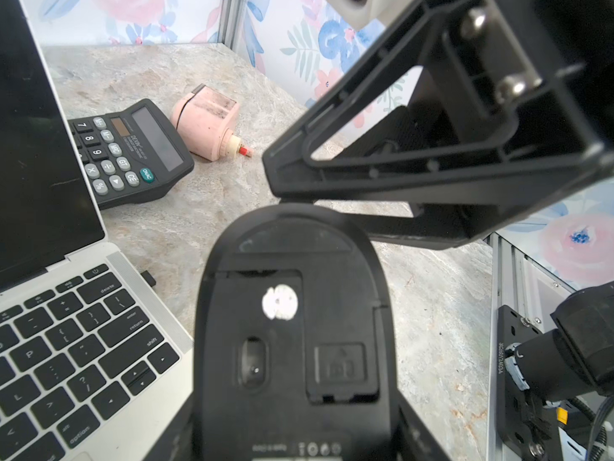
Input: Range to the surface at (269, 87)? Use mm.
Output: 601
Input: Range to the surface at (279, 45)? Use mm.
Output: 651
Input: Range to the surface at (158, 379)? Use mm.
Output: 199
Input: Range to the surface at (274, 223)? Use mm.
Output: 81
